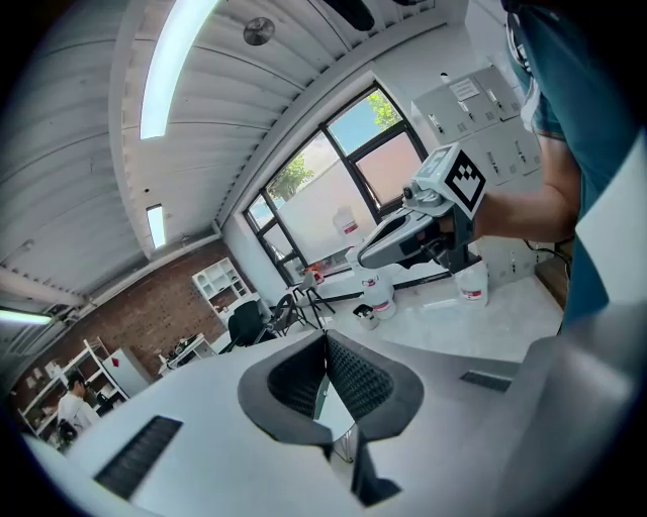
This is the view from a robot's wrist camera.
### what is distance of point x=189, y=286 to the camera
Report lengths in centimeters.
316.6

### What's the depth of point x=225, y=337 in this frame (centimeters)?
344.9

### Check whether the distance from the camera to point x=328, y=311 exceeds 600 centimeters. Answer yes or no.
No

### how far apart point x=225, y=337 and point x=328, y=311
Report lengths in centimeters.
304.4

